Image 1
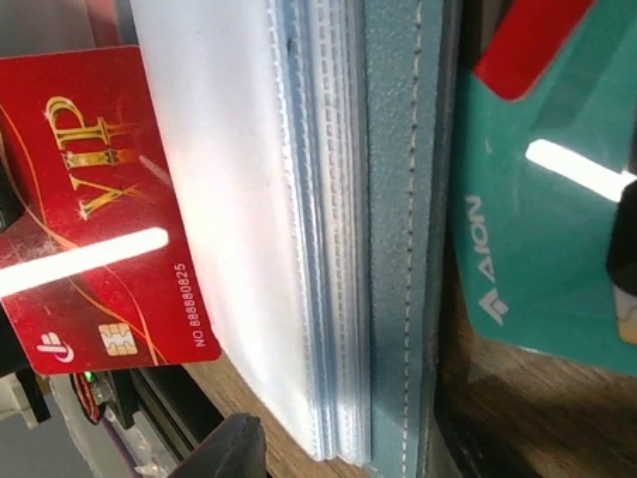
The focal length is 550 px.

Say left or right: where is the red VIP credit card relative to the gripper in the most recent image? left
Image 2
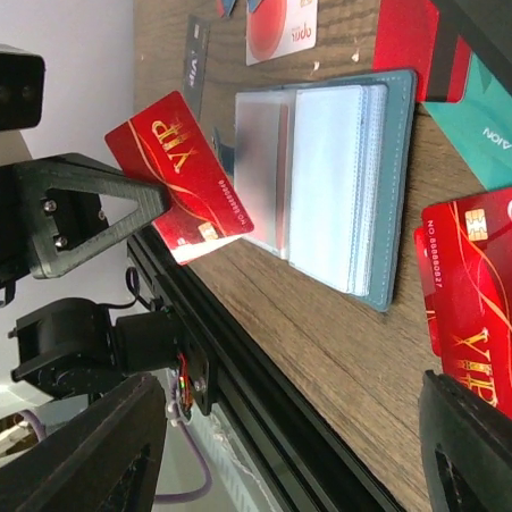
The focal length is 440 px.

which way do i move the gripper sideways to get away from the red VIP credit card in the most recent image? left
